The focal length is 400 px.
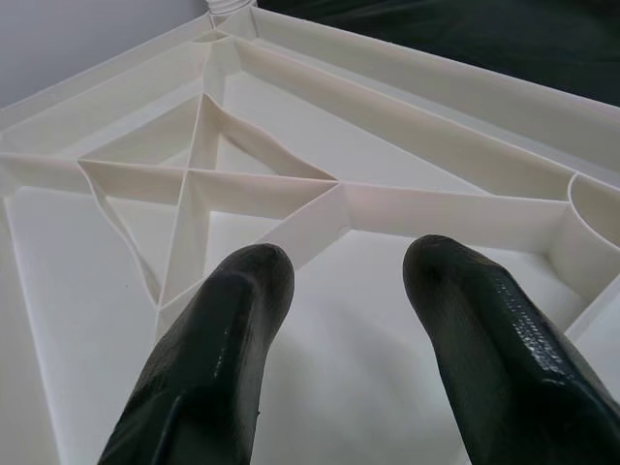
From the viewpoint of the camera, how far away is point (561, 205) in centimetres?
13.7

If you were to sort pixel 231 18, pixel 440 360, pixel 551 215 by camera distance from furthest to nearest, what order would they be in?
pixel 231 18, pixel 551 215, pixel 440 360

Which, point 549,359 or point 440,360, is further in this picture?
point 440,360

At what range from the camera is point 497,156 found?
179mm

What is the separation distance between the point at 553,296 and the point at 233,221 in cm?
14.2

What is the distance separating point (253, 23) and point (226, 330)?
0.34 metres

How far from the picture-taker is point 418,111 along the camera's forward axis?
0.21 meters

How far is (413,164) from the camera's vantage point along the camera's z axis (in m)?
0.20

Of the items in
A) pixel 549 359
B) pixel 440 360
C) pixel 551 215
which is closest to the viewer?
pixel 549 359

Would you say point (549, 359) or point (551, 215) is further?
point (551, 215)

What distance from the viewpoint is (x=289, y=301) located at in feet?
0.33

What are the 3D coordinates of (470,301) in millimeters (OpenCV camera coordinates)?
(28, 12, 70)

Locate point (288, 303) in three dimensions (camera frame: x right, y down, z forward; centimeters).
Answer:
(-0.7, 1.8, 10.0)

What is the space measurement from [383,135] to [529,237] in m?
0.10

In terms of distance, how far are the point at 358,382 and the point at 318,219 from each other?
2.84 inches

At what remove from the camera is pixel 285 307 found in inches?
3.84

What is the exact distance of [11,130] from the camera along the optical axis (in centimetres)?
26.2

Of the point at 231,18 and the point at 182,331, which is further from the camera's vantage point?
the point at 231,18

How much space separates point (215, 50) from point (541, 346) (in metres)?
0.32

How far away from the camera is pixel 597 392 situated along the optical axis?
0.183 ft

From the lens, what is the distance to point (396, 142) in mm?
215

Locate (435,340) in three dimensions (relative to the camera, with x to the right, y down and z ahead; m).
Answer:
(0.026, 0.023, 0.084)
